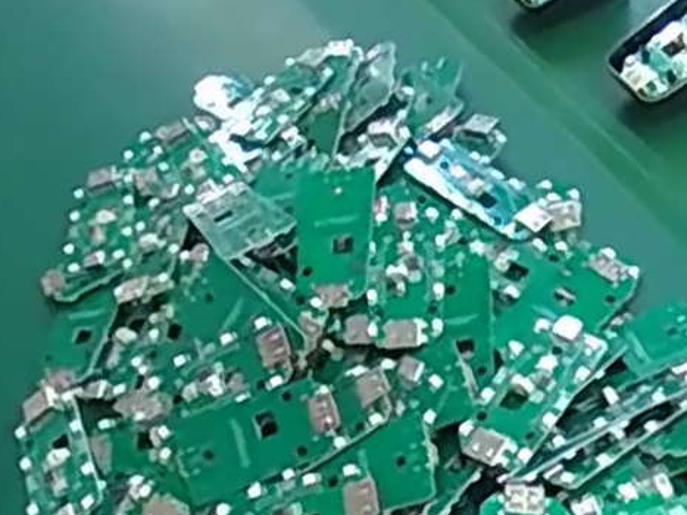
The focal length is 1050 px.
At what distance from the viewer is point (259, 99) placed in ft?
1.705

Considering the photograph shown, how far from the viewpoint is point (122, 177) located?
508mm

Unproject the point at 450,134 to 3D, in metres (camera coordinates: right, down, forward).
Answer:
(0.047, -0.053, 0.458)

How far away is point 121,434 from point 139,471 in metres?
0.018

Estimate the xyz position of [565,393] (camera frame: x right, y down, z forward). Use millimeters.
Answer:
(78, 48, 364)

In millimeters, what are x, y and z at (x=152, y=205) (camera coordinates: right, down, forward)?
(-85, -23, 486)

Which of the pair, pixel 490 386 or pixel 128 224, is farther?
pixel 128 224

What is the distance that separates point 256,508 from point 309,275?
93mm

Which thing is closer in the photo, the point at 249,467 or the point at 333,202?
the point at 249,467

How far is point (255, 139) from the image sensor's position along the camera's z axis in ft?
1.645

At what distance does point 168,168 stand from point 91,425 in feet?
0.442

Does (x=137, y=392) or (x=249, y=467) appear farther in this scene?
(x=137, y=392)

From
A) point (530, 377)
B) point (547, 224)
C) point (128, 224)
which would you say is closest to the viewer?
point (530, 377)

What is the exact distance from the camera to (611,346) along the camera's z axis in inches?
14.69

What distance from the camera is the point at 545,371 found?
0.371 meters

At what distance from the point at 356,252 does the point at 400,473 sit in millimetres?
95

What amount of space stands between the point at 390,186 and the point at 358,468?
0.125 metres

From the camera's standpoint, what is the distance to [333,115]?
499 millimetres

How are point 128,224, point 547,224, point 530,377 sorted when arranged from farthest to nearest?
point 128,224
point 547,224
point 530,377

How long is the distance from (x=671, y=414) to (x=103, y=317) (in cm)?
24.0

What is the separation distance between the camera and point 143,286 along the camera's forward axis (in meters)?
0.448

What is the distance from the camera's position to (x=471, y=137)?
0.462 meters

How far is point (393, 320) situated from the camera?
0.398 metres
